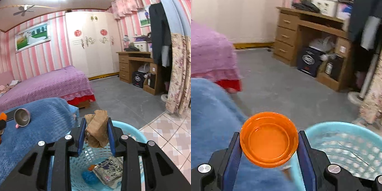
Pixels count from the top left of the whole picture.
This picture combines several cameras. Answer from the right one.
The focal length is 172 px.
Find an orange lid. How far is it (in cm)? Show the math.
Pixel: (268, 139)
Endpoints: (269, 112), (269, 168)
Size in the image = 168 - 112 = 56 px
Real size ~ 3.9 cm
Depth = focal length * real size / size in the image = 172 * 3.9 / 56 = 12.0 cm
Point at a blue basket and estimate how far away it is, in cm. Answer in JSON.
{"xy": [366, 149], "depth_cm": 35.0}
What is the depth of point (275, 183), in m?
0.22
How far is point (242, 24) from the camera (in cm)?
241.9
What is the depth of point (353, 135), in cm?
36.2
